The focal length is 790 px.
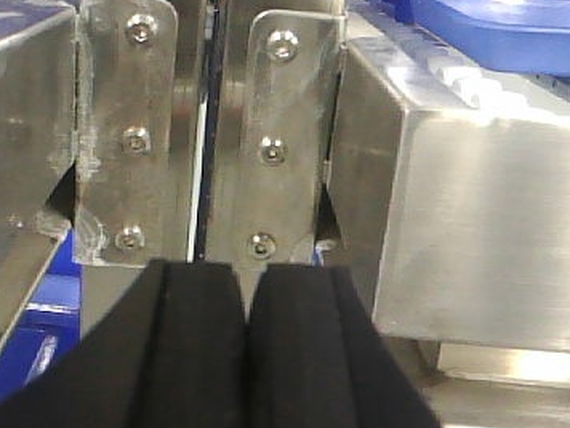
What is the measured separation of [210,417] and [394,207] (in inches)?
5.78

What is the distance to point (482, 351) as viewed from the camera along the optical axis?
253mm

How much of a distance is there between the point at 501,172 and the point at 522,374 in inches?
3.26

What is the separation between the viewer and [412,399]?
86 millimetres

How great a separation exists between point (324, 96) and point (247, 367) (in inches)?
9.56

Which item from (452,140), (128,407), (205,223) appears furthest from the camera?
(205,223)

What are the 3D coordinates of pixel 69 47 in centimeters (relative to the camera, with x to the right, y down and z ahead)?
(-8.2, -6.3, 29.5)

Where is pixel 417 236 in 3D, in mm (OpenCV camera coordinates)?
(36, 6, 220)

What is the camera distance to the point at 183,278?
0.348 feet

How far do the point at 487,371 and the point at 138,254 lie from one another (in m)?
0.164

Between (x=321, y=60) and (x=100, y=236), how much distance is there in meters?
0.127

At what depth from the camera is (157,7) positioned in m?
0.305

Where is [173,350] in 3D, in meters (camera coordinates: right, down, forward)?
(-0.013, 0.015, 0.090)

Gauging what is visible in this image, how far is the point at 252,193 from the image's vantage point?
0.328 m

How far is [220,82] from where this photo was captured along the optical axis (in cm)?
32.5

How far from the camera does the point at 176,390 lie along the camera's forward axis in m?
0.084

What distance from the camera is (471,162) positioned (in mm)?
214

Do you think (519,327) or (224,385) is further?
(519,327)

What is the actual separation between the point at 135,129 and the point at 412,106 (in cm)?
15.4

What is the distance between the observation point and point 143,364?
0.085m

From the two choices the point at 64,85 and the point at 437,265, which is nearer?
the point at 437,265

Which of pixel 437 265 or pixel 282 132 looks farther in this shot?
pixel 282 132

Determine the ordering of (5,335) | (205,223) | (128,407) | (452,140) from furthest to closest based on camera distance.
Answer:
1. (205,223)
2. (5,335)
3. (452,140)
4. (128,407)
